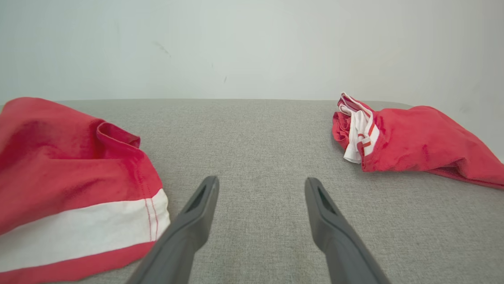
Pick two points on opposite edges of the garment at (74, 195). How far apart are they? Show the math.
Real size: about 14.1 cm
Edges: (74, 109), (74, 280)
Apparent size = 280 - 109 = 171 px
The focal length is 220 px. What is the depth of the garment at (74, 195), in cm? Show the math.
Distance = focal length * real size / apparent size = 220 * 14.1 / 171 = 18.1 cm
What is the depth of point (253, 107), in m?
0.41
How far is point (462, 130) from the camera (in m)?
0.30
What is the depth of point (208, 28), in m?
0.55
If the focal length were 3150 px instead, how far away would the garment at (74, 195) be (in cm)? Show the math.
Distance = focal length * real size / apparent size = 3150 * 14.1 / 171 = 259.7 cm
